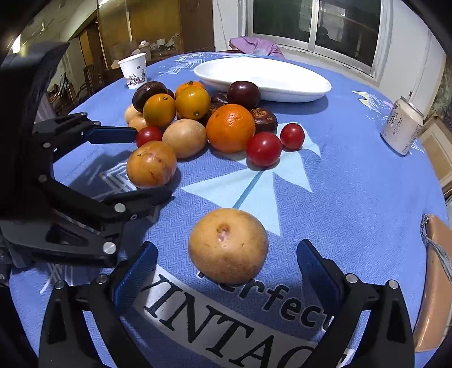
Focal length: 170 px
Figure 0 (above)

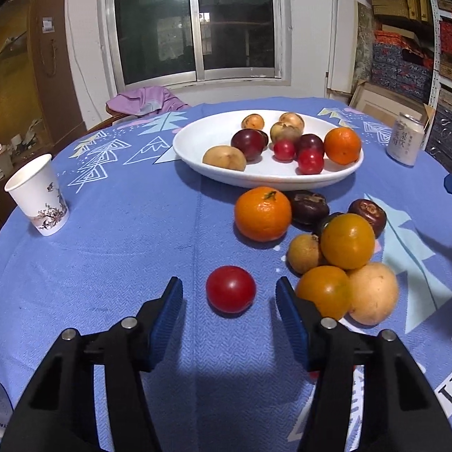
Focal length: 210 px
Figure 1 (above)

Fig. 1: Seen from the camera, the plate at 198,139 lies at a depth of 29.8 centimeters.
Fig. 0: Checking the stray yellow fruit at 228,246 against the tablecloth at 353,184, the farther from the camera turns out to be the tablecloth.
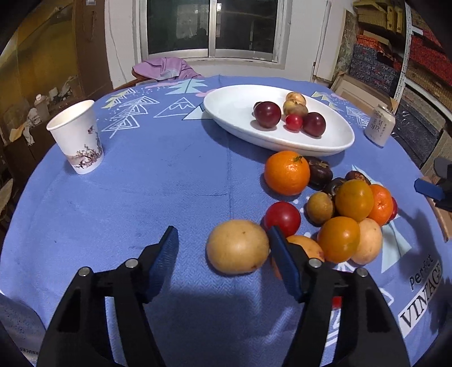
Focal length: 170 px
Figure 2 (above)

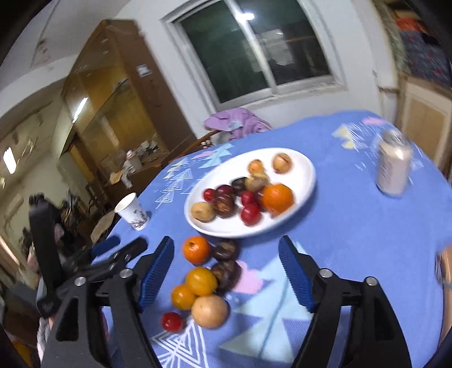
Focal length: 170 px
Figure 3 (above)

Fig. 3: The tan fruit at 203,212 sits 30.3 centimeters from the camera.
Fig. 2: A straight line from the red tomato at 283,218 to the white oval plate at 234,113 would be 21.6 centimeters long.
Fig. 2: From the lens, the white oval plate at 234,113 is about 27.7 centimeters away.
